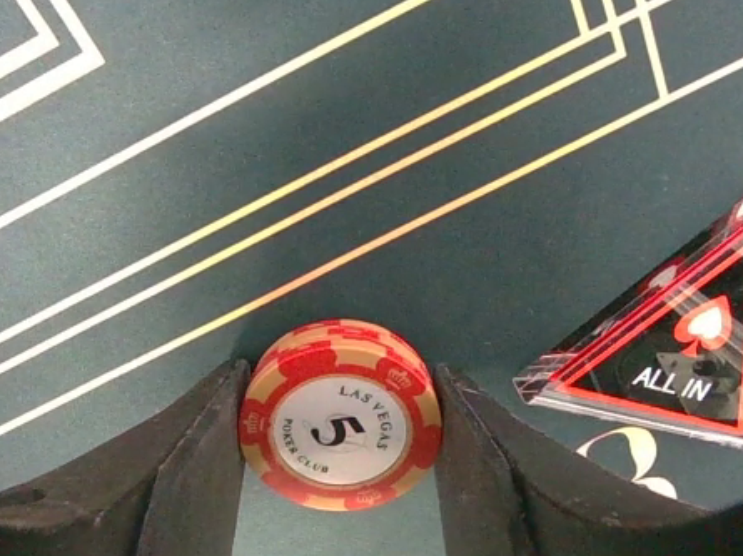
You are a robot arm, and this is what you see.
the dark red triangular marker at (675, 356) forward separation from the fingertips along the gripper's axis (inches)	0.2
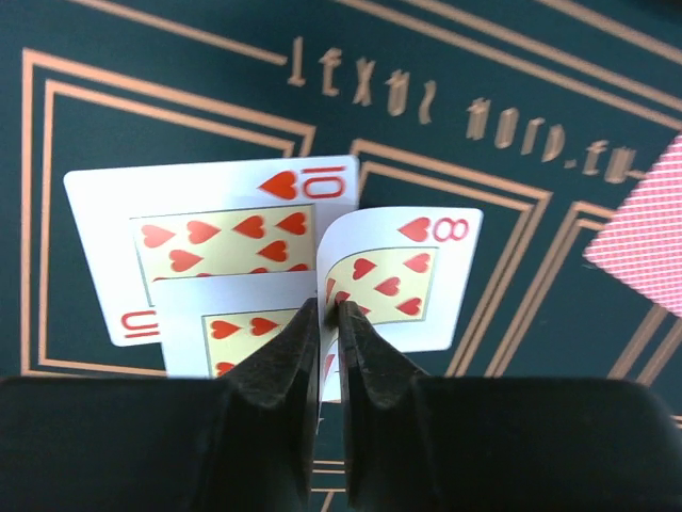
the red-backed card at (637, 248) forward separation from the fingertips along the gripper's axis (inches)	1.3
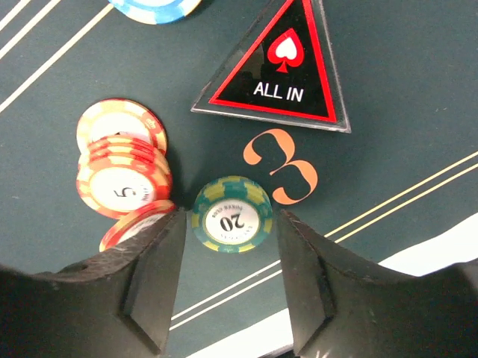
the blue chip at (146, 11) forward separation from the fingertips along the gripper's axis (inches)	1.0
